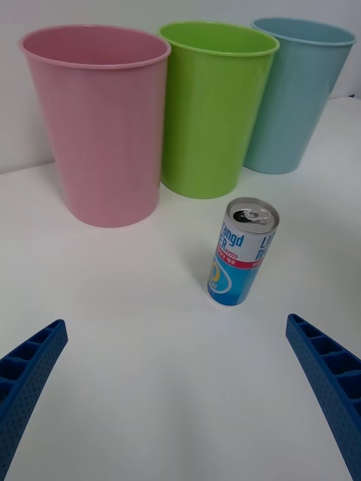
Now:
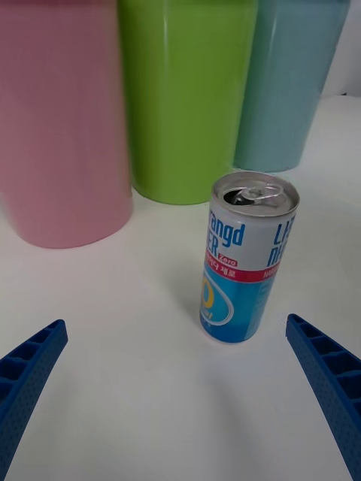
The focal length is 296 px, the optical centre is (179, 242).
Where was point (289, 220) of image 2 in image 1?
[271, 234]
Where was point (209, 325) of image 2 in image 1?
[213, 292]
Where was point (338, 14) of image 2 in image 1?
[342, 57]
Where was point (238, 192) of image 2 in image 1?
[243, 211]
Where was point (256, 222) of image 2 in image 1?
[250, 235]
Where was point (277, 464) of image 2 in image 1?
[247, 375]
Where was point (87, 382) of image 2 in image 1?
[133, 321]
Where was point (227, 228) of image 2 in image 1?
[233, 235]
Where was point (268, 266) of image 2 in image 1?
[256, 260]
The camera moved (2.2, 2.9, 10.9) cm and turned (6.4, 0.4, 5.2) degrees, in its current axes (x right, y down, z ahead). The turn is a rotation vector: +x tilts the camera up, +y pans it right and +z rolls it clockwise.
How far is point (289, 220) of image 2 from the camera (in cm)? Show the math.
Match in image 1: (271, 234)
Lens distortion: small
Corrected for the turn = (271, 234) rotated by (-6.4, -0.4, -5.2) degrees = (269, 259)
Parallax in y = 259 - 220 = 39 px
Pixels from centre = 259 - 242 = 17 px
Depth = (focal length * move down - pixels from centre * move ahead) / parallax = (296 * 2.9 - 17 * 10.9) / 39 = (858.4 - 185.3) / 39 = 673.1 / 39 = 17.3 cm
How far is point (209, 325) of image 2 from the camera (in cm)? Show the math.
Match in image 1: (213, 292)
Lens distortion: small
Corrected for the turn = (213, 292) rotated by (-6.4, -0.4, -5.2) degrees = (218, 323)
Parallax in x = 218 - 209 = 9 px, too small to triangulate
Depth by eye ~ 23.8 cm
